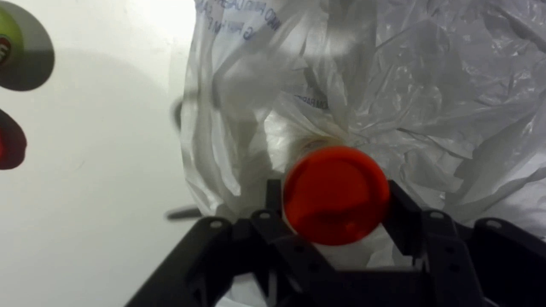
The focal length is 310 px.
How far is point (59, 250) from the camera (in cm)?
24.6
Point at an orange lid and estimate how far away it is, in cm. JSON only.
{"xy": [336, 184], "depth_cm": 15.8}
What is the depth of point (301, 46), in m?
0.189
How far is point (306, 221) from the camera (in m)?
0.159
